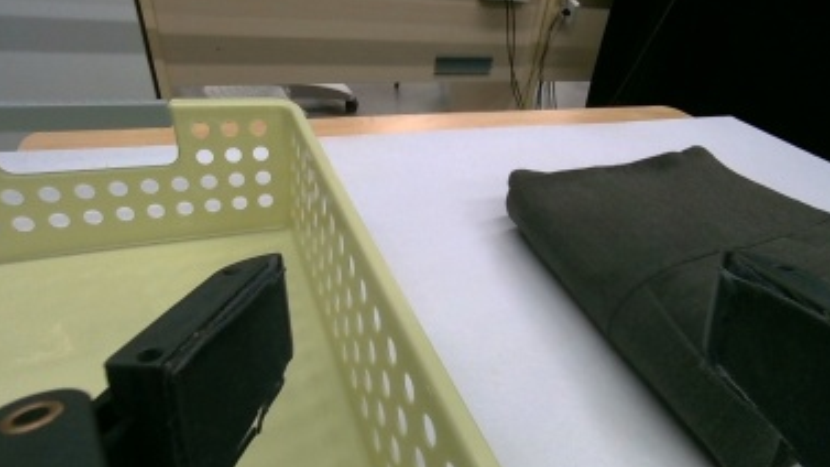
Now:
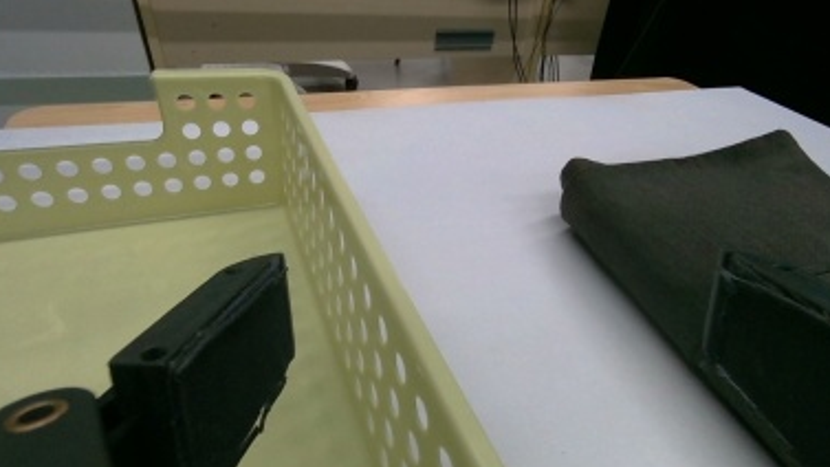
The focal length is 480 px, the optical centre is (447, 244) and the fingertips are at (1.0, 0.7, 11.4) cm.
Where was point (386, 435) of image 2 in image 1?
[389, 443]
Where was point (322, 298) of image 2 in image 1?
[328, 318]
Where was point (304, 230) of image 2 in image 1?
[312, 253]
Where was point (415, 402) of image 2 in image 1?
[422, 417]
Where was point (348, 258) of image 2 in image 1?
[358, 281]
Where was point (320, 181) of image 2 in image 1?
[330, 205]
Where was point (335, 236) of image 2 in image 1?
[345, 260]
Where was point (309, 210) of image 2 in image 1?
[318, 233]
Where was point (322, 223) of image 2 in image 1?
[331, 247]
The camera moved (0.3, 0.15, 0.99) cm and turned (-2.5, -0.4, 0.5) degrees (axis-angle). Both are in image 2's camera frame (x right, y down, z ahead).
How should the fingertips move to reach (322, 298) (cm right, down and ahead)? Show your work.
Match in image 1: (328, 318)
Lens distortion: small
Corrected for the turn = (328, 318) rotated by (2.5, 0.4, -0.5) degrees = (333, 298)
Shift in x = 333 - 322 = 11 px
Pixels from centre = 333 - 447 = -114 px
Depth = (focal length · move right - pixels from centre · move ahead) / shift = (480 · 0.3 - (-114) · 0.99) / 11 = (144 - (-112.86)) / 11 = 256.86 / 11 = 23.4 cm
Right of the camera = (x - centre x) · depth / focal length = (322 - 447) · 23.4 / 480 = -6.1 cm
Down from the camera = (y - centre y) · depth / focal length = (298 - 244) · 23.4 / 480 = 2.6 cm
Offset = (right, down, depth) - fingertips = (-6.1, 2.6, 23.4) - (1.0, 0.7, 11.4) = (-7.1, 1.9, 12.0) cm
Would closing now pinch that exact spot? no
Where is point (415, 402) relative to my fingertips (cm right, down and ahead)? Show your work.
Match in image 1: (422, 417)
Lens distortion: small
Corrected for the turn = (422, 417) rotated by (2.5, 0.4, -0.5) degrees = (427, 394)
Shift in x = 427 - 415 = 12 px
Pixels from centre = 427 - 447 = -20 px
Depth = (focal length · move right - pixels from centre · move ahead) / shift = (480 · 0.3 - (-20) · 0.99) / 12 = (144 - (-19.8)) / 12 = 163.8 / 12 = 13.7 cm
Right of the camera = (x - centre x) · depth / focal length = (415 - 447) · 13.7 / 480 = -0.9 cm
Down from the camera = (y - centre y) · depth / focal length = (402 - 244) · 13.7 / 480 = 4.5 cm
Offset = (right, down, depth) - fingertips = (-0.9, 4.5, 13.7) - (1.0, 0.7, 11.4) = (-1.9, 3.8, 2.3) cm
Would closing now pinch that exact spot? no
